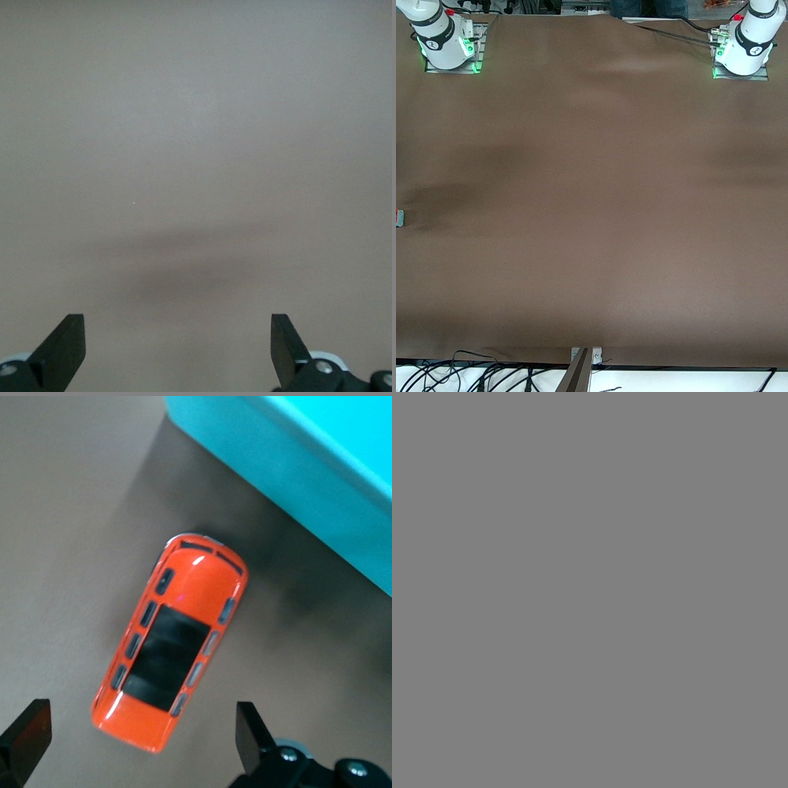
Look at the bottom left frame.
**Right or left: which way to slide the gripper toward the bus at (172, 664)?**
Right

